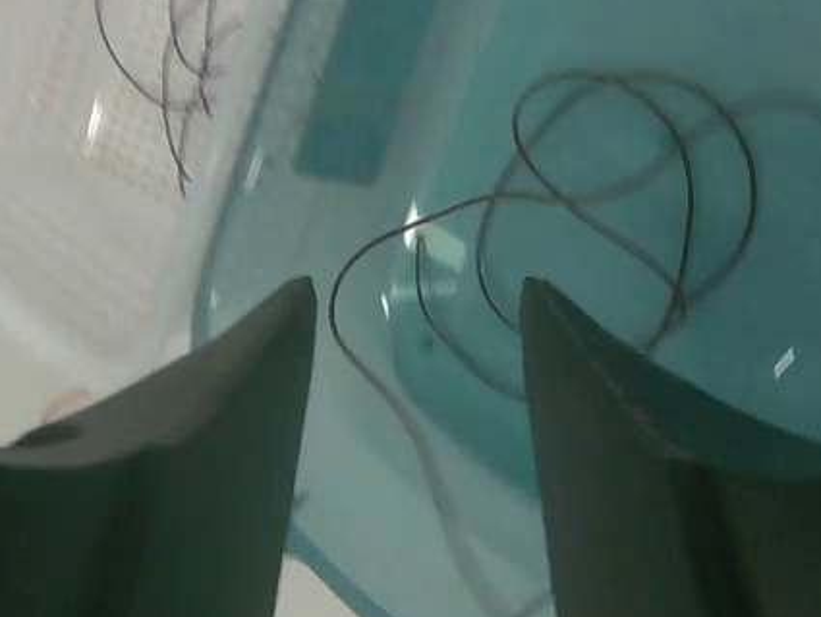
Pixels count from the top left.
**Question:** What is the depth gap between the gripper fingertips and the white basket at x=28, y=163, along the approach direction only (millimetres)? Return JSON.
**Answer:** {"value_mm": 231}

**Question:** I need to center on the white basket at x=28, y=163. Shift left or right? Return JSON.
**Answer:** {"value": "left"}

